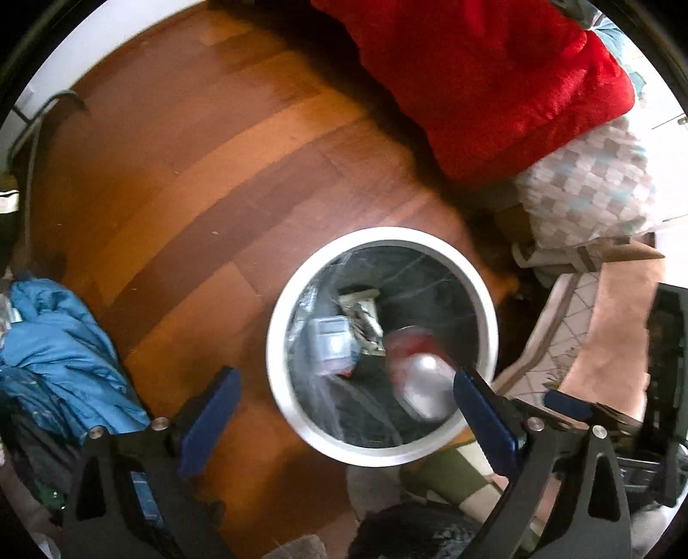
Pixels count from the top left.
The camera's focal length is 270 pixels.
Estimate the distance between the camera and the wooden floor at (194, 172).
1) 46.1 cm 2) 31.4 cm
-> 1)
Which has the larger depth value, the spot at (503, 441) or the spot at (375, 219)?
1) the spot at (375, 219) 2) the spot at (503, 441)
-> 1)
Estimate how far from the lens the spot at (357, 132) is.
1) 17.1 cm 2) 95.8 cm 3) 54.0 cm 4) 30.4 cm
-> 3)
